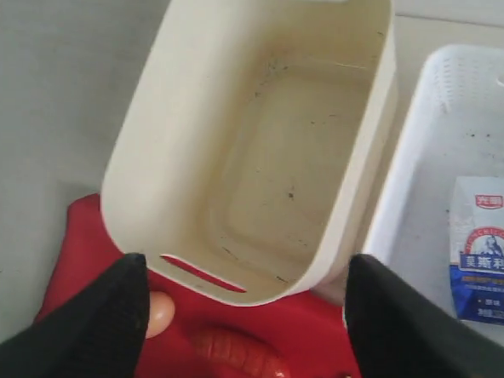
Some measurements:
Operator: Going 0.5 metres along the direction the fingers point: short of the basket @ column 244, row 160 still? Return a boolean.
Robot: False
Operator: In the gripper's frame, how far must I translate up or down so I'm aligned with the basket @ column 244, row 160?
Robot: Down by 0.071 metres
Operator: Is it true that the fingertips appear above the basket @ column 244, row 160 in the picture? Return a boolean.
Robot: False
